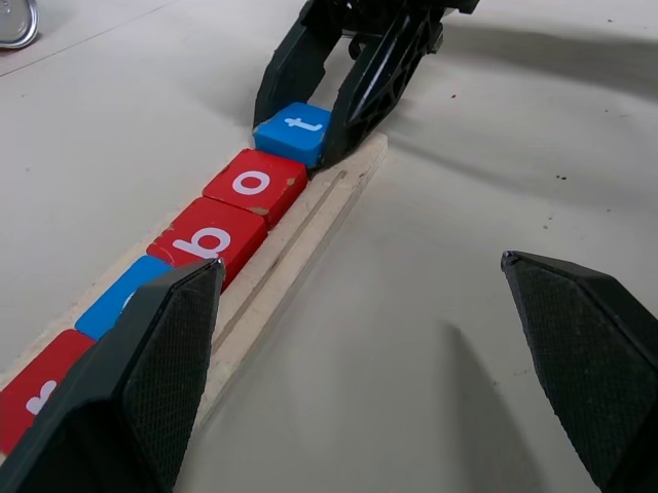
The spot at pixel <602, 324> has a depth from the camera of 2.6 in.
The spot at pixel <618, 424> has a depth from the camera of 2.5 in.
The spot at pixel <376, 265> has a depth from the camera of 5.5 in.
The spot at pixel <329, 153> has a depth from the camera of 6.4 in.
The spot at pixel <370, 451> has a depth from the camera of 4.0 in.
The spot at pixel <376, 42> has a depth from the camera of 6.4 in.
